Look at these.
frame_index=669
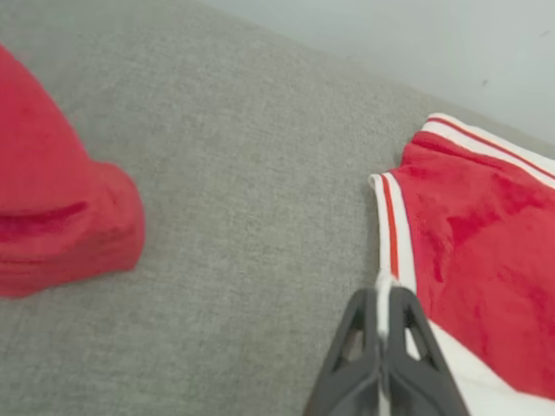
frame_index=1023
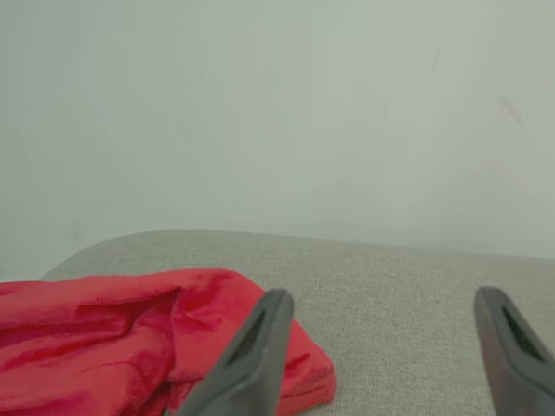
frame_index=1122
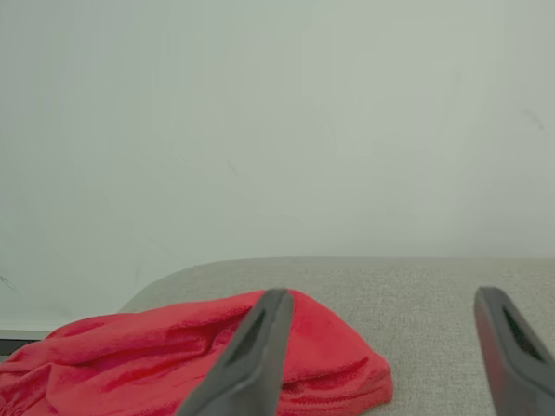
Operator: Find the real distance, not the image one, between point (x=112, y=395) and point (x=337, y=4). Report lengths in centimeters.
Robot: 50.5
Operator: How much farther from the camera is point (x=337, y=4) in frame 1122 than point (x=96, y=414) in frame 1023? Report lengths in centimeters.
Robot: 38.8
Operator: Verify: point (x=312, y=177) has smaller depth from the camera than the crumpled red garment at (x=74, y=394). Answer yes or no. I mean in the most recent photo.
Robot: no
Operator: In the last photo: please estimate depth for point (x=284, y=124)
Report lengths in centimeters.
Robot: 66.0
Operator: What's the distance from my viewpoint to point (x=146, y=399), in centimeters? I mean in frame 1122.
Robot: 24.1
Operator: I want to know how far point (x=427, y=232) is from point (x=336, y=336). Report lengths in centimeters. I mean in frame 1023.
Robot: 41.9
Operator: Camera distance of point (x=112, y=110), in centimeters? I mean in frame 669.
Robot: 21.8
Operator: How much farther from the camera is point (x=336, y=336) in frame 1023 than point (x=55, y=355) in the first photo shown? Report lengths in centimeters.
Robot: 13.1
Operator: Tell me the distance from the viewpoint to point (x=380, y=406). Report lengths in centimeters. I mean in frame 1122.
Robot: 24.9
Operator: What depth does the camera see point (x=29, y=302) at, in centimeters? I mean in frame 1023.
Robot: 25.1
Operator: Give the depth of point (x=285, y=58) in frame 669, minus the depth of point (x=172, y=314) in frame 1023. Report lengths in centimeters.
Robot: 5.7
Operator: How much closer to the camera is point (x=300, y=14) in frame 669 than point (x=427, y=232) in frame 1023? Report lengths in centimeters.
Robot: 10.1
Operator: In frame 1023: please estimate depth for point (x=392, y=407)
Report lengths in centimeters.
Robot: 22.5
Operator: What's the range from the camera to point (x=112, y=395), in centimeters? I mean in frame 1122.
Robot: 25.6
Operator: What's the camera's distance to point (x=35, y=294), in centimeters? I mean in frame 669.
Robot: 15.8
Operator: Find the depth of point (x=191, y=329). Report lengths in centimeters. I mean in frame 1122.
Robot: 26.9
